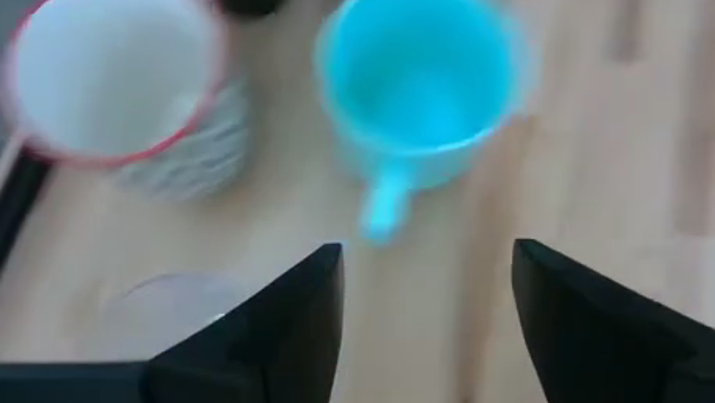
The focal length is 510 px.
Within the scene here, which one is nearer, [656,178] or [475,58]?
[475,58]

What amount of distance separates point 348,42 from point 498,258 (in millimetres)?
267

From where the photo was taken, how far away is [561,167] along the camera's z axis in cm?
44.7

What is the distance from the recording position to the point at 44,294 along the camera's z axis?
1.392 feet

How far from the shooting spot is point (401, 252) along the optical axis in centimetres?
28.6

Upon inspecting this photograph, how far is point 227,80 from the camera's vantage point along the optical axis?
0.656 ft

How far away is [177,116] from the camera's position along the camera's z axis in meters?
0.190

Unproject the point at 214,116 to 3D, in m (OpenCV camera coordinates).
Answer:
(-0.056, -0.034, 0.199)

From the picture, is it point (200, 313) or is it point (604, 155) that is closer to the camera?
point (200, 313)

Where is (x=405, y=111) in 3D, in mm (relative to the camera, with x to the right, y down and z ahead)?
(29, -54, 299)

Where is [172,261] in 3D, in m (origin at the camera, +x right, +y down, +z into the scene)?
(-0.101, 0.033, 0.284)

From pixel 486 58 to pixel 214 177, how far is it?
14.2 cm

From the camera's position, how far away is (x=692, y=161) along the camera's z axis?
17.67 inches

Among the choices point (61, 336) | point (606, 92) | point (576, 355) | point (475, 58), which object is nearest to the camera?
point (576, 355)

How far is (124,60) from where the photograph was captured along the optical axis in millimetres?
195

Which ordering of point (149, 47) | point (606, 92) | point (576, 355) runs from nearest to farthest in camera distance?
point (576, 355), point (149, 47), point (606, 92)

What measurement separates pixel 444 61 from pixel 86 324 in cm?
35.2

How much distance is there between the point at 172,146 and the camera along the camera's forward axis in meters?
0.188

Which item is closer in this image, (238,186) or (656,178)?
(238,186)

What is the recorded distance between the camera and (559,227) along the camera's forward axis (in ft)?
1.433

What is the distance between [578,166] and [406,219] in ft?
0.778

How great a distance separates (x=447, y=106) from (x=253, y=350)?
246 millimetres

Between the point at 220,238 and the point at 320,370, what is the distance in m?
0.213
